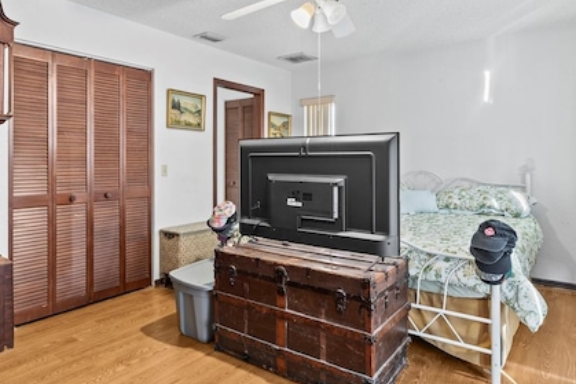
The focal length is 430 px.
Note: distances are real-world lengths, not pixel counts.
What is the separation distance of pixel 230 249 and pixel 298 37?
2.60 meters

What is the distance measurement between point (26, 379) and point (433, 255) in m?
2.38

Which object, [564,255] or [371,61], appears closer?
[564,255]

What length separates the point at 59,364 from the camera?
99.1 inches

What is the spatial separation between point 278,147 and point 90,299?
225 centimetres

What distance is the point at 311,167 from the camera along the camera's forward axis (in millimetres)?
2336

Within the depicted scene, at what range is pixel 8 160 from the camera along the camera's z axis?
2.93 m

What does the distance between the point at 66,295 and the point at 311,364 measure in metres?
2.16

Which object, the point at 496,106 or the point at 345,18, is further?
the point at 496,106

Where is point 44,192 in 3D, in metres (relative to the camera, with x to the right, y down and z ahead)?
(-1.87, 0.00, 3.17)

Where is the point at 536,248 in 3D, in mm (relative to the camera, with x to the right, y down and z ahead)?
(1981, 440, 3605)

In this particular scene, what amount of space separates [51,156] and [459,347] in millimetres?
3090

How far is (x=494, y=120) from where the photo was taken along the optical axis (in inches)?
175

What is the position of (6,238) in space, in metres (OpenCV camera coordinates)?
(-2.02, 0.33, 2.96)

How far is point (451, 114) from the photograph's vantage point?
4682 mm

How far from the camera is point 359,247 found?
221 cm

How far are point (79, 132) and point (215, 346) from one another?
2.02 meters

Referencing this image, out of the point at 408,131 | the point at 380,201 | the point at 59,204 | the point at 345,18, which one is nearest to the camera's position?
the point at 380,201

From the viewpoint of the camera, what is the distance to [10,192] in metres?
2.96

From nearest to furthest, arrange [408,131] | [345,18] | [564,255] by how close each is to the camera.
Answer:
[345,18] → [564,255] → [408,131]

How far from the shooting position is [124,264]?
12.4 ft

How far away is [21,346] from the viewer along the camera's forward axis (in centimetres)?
271
